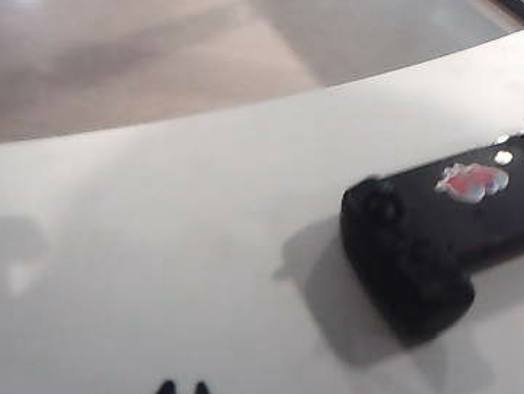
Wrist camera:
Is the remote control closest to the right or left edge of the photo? Right.
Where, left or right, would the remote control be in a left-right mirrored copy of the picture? Left.
